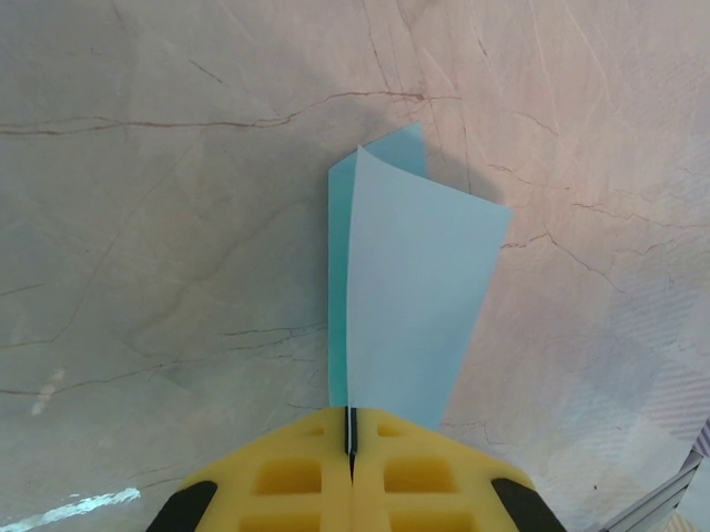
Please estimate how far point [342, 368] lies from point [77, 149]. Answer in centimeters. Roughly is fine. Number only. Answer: 8
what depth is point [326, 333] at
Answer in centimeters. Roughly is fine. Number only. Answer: 12
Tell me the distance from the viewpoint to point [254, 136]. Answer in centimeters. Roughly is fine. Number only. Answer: 9
